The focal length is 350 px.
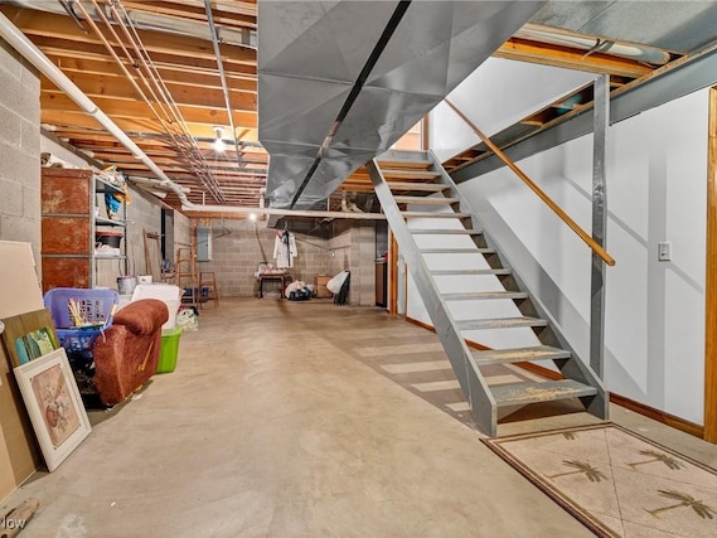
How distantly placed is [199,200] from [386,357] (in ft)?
20.2

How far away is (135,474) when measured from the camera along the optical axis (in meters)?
1.62

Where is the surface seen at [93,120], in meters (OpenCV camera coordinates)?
(-2.54, -1.43, 3.32)

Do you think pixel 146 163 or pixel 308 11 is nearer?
pixel 308 11

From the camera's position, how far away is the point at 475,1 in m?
1.22

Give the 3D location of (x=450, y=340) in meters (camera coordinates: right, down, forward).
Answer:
(0.60, 0.47, 2.28)

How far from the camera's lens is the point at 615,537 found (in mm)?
1234

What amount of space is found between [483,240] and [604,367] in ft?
4.42

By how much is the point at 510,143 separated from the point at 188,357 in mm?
3932

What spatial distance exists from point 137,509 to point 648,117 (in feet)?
11.4

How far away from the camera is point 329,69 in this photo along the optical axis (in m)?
1.62

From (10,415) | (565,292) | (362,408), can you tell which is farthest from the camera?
(565,292)

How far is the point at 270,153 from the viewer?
2800 millimetres

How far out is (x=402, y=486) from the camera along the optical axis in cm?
153

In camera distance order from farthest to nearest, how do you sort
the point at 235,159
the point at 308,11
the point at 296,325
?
the point at 296,325 > the point at 235,159 > the point at 308,11

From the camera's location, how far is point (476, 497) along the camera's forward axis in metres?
1.46

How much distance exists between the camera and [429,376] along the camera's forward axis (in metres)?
3.05

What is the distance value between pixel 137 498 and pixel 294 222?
8.74 meters

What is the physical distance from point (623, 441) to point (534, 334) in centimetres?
106

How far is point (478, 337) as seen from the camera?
3918mm

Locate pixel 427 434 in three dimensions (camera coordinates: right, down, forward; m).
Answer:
(0.40, 0.96, 2.01)

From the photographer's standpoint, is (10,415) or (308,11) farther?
(10,415)

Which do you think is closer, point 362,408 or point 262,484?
point 262,484
